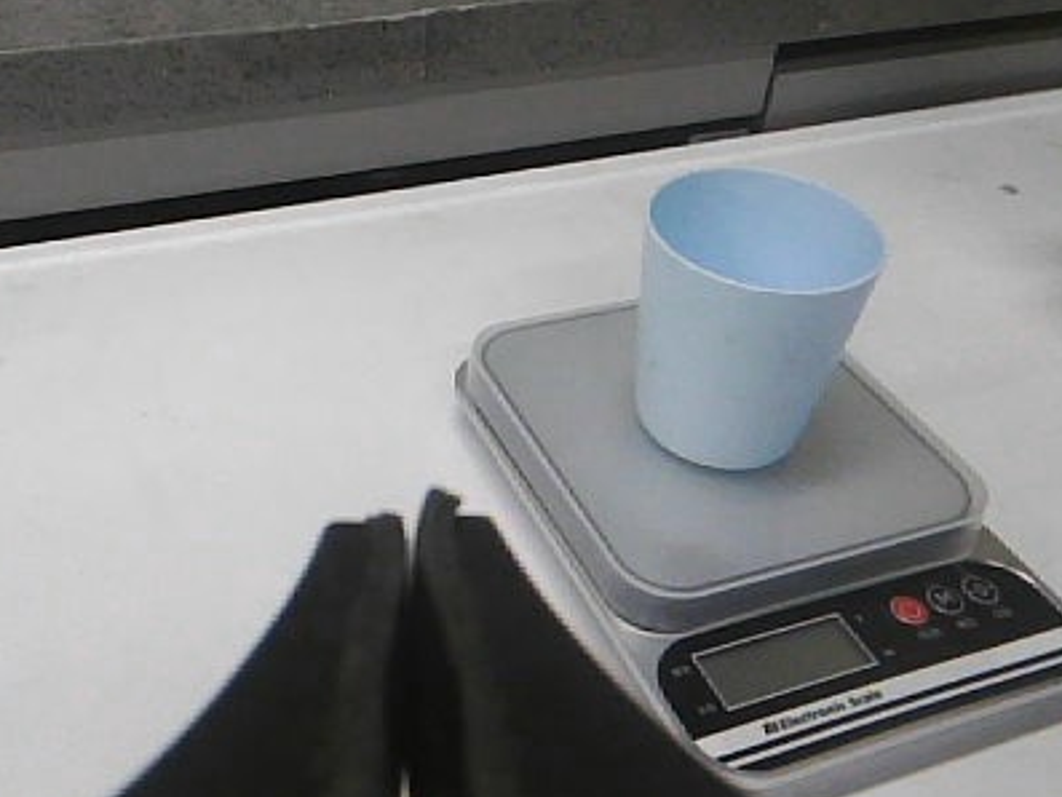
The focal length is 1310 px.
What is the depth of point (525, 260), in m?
0.617
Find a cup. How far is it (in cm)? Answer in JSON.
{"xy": [763, 260], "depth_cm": 45.7}
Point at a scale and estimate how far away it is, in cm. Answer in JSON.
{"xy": [822, 621], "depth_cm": 41.5}
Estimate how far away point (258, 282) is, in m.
0.589
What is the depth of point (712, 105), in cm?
72.2
